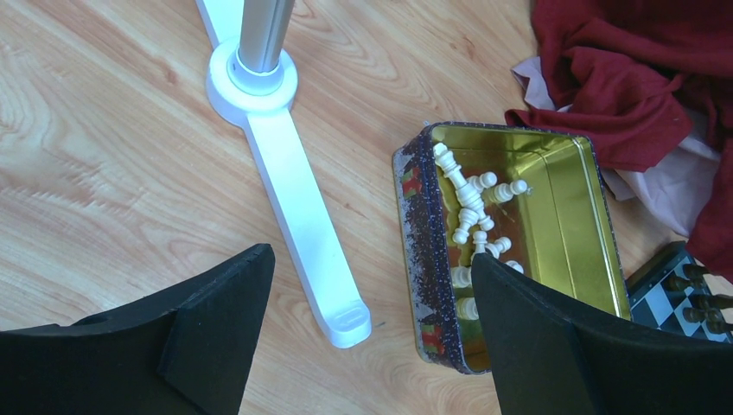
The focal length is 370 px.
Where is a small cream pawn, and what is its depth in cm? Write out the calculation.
Position in the image: (467, 215)
Endpoints: (461, 244), (470, 210)
Size in the image = sqrt((470 - 461)**2 + (244 - 210)**2) = 35 px
Actual size ~ 2.8 cm
Depth = focal length * actual size / size in the image = 370 * 2.8 / 35 = 29.6 cm
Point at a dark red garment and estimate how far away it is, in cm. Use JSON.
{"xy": [637, 55], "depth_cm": 33.1}
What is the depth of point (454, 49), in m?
0.359
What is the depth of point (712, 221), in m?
0.334
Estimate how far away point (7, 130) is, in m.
0.207
